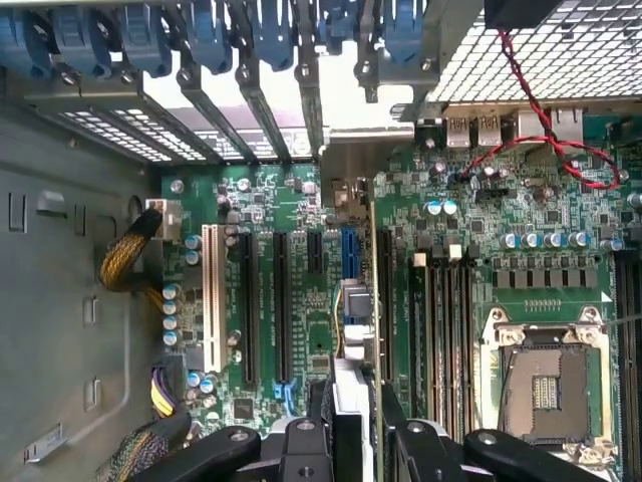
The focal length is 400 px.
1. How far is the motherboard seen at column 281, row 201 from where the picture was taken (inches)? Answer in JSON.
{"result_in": 9.6}
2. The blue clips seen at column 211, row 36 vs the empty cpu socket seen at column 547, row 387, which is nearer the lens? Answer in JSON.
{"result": "blue clips"}
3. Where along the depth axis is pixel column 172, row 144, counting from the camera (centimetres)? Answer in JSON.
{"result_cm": 19.9}
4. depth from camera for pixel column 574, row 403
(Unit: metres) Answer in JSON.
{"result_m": 0.234}
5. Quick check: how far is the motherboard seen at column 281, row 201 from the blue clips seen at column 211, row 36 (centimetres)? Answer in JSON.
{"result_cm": 12.9}
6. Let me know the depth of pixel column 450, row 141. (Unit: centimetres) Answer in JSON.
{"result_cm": 22.6}
